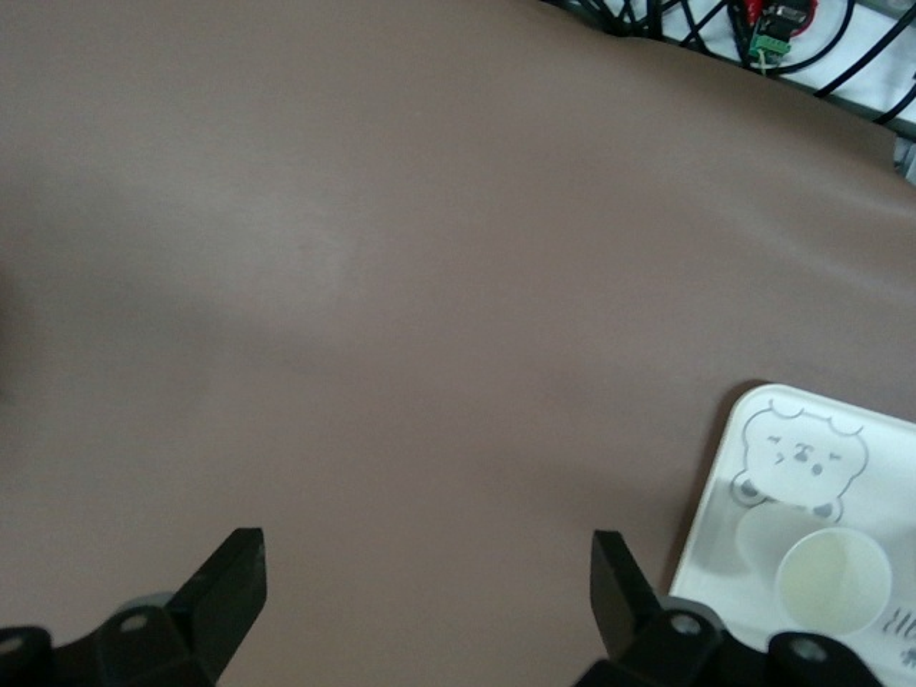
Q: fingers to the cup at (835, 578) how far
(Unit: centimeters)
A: Approx. 34.3 centimeters.
